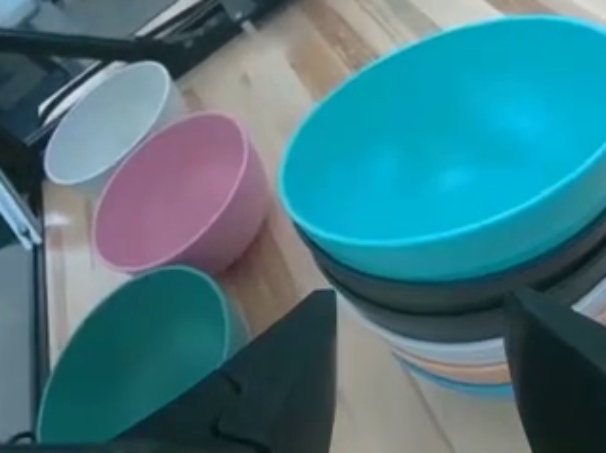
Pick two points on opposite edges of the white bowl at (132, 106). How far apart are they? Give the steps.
Real size ≈ 15.0 cm
Edges: (54, 182), (166, 72)
Size in the image = sqrt((166 - 54)^2 + (182 - 72)^2) = 157 px
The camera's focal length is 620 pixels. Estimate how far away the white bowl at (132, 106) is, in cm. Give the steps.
Distance = focal length * real size / size in the image = 620 * 15.0 / 157 = 59.2 cm
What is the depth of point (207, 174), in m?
0.542
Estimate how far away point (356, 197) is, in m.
0.308
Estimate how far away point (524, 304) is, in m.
0.097
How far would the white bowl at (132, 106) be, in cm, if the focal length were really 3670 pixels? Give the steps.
Distance = focal length * real size / size in the image = 3670 * 15.0 / 157 = 350.6 cm
